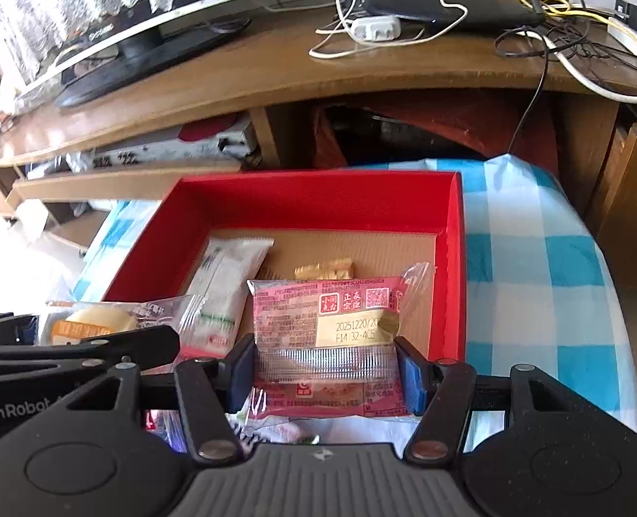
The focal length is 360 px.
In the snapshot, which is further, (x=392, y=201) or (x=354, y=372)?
(x=392, y=201)

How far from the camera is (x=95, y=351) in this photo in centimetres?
11.0

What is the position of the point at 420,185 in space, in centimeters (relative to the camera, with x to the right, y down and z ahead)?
(8.8, -6.3, 30.0)

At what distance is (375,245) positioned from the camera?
0.336 meters

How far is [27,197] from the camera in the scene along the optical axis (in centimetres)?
64.4

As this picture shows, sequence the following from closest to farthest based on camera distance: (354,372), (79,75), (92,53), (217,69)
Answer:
(354,372), (217,69), (92,53), (79,75)

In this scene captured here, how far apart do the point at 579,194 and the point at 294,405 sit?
0.491 metres

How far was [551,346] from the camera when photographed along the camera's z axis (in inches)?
9.24

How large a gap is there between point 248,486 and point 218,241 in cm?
33.0

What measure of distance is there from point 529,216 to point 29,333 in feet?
1.330

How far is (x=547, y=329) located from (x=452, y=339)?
0.353 ft

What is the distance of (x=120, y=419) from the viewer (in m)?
0.058

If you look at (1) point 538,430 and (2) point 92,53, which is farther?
(2) point 92,53

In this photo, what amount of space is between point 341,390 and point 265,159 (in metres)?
0.367

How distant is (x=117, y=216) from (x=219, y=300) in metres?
0.295

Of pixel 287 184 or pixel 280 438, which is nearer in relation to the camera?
pixel 280 438

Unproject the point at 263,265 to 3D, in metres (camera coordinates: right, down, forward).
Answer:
(-0.054, 0.007, 0.351)

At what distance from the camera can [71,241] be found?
2.366 ft

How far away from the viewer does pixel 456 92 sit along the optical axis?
389 millimetres

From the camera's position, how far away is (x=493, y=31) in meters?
0.338

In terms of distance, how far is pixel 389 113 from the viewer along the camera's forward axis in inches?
15.54

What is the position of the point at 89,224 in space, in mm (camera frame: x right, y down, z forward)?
(-552, -83, 741)

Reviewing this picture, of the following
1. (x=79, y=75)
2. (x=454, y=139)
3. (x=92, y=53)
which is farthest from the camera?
(x=79, y=75)
